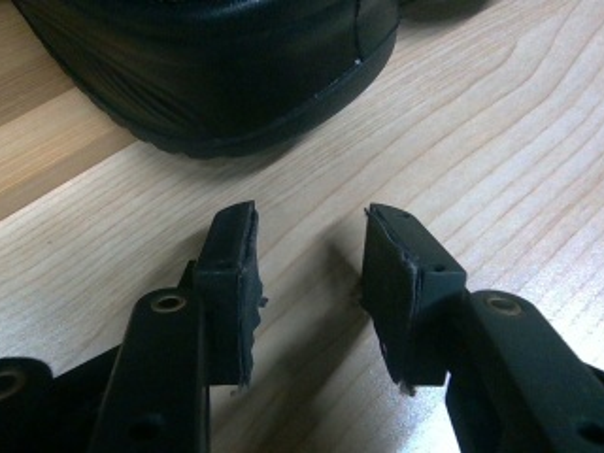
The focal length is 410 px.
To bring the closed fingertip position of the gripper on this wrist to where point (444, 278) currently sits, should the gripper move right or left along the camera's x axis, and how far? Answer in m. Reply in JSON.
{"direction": "right", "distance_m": 0.022}

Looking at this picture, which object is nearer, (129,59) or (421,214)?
(129,59)

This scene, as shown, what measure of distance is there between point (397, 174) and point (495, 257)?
0.118 feet

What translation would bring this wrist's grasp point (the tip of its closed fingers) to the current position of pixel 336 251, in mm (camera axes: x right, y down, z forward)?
(8, -1, 1)

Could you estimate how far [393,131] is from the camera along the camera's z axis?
131mm

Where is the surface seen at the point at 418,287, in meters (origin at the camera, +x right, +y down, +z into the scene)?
(0.020, 0.010, 0.071)

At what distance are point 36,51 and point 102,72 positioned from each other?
0.054 meters

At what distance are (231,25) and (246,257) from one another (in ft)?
0.140

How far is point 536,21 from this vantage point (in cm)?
15.5

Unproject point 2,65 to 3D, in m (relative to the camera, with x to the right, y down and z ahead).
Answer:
(-0.095, -0.052, 0.123)

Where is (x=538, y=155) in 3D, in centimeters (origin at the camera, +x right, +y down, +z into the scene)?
(7.3, -2.2, 13.2)

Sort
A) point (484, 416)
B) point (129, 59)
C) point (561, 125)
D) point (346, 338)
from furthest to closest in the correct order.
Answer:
point (561, 125) > point (346, 338) > point (129, 59) > point (484, 416)

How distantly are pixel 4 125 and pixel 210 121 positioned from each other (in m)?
0.069

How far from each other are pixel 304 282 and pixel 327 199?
2.6 cm

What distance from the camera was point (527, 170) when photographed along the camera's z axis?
0.129 meters

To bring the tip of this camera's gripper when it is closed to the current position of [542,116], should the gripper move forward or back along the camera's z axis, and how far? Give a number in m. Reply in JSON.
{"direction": "forward", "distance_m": 0.024}

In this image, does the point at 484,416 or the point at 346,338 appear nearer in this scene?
the point at 484,416

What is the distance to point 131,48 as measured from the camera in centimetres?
8.1

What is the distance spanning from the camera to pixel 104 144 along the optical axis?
0.380ft

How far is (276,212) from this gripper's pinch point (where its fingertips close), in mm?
15

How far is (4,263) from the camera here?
10.6 cm

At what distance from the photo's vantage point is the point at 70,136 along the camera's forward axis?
0.111m

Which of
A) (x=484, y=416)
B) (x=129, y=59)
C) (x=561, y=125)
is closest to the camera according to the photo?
(x=484, y=416)

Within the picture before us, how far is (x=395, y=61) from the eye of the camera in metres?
0.143

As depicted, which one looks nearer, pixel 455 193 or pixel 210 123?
pixel 210 123

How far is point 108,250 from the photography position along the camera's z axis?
0.359 feet

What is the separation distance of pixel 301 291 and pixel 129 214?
0.175ft
